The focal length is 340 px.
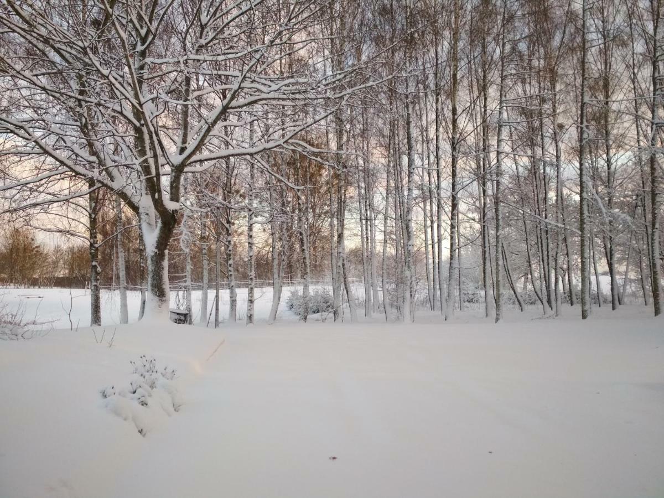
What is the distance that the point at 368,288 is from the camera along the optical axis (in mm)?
15523

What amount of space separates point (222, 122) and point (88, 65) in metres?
2.27

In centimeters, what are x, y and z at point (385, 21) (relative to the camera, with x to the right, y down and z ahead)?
(169, -719, 1084)

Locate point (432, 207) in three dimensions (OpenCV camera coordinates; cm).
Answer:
(487, -199, 1650)

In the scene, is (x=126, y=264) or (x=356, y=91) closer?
(x=356, y=91)

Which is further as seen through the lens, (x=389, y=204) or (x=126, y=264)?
(x=126, y=264)

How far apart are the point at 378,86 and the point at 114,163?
7052 mm

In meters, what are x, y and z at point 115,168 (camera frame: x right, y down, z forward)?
(-4.51, -1.68, 7.13)

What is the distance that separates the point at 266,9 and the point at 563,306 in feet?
58.2

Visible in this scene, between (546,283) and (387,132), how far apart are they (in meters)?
9.12

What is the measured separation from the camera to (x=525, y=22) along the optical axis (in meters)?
11.8

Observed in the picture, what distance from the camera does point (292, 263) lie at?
742 inches

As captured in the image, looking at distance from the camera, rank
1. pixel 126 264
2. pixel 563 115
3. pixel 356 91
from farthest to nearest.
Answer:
pixel 126 264 → pixel 563 115 → pixel 356 91

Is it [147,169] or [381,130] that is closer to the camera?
[147,169]

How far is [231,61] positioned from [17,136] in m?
4.25

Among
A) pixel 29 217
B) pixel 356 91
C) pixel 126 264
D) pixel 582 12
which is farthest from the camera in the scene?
pixel 126 264

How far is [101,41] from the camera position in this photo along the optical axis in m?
5.43

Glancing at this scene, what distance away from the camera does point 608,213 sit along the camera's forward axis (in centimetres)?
1094

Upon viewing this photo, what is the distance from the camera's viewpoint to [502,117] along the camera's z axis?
1077 centimetres

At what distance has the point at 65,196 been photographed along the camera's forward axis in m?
6.96

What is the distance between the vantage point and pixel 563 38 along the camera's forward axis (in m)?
11.6

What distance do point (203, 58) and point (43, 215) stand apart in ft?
27.2

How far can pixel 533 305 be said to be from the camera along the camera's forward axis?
21906 millimetres
